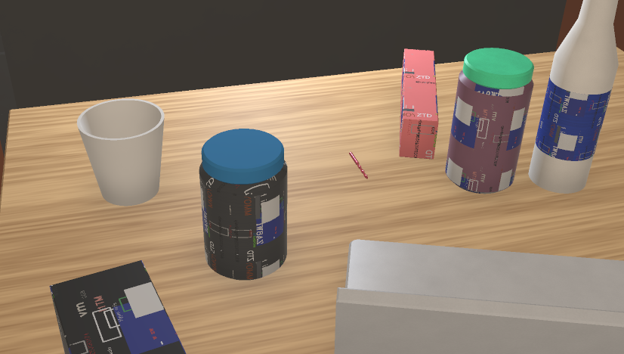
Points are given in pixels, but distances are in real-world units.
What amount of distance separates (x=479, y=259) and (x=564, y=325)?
1.030 feet

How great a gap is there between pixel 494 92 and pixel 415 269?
0.19 metres

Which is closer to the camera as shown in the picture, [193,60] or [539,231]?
[539,231]

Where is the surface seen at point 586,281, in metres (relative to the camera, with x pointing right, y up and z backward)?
(0.237, -0.090, -0.641)

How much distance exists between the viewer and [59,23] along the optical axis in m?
1.01

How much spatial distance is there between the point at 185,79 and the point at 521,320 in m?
0.84

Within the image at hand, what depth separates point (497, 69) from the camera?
2.309 ft

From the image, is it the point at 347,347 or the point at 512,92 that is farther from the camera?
the point at 512,92

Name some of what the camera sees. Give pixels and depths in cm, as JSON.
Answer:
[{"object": "jar", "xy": [489, 119], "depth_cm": 71.6}, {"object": "box", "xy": [418, 105], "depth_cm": 82.6}, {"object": "cup", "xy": [125, 157], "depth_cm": 69.6}]

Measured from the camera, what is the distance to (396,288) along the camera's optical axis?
2.056 ft

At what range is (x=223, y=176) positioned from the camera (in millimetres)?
588

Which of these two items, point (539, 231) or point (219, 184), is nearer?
point (219, 184)

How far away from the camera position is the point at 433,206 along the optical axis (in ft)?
2.46

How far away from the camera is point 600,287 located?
634 mm

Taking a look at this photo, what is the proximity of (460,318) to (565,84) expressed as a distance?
43.0cm

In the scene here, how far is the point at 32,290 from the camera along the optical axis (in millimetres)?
632

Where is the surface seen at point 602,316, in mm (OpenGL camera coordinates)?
(136, -65, -347)

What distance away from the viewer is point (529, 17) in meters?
1.22
